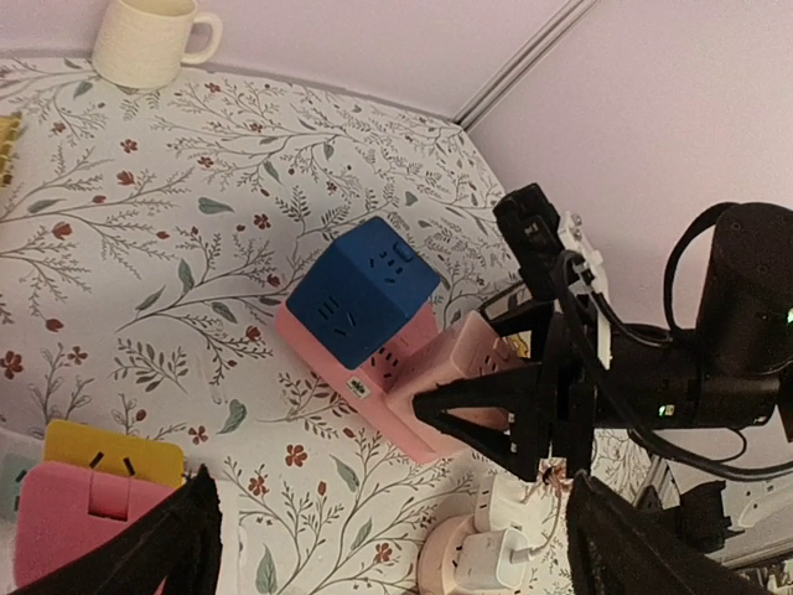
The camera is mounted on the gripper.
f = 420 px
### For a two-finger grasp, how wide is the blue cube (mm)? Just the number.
77

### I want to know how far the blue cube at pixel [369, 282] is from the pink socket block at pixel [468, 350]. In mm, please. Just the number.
68

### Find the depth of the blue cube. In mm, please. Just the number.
223

